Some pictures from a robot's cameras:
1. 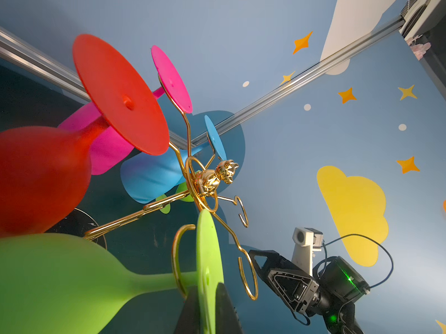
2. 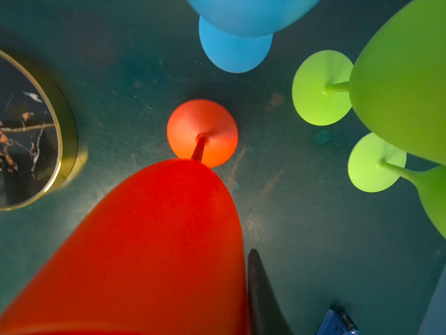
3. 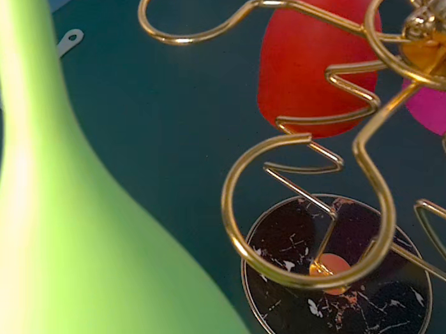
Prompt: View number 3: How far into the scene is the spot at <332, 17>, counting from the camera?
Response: about 0.206 m

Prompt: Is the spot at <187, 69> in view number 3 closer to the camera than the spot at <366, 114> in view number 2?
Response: no

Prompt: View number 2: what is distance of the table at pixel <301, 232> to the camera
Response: about 0.248 m

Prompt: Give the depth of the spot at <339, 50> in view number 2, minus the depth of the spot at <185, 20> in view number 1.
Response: -0.247 m

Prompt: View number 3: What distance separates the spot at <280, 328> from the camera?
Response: about 0.410 m

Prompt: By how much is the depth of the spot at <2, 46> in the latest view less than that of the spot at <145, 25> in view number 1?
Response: 0.348 m

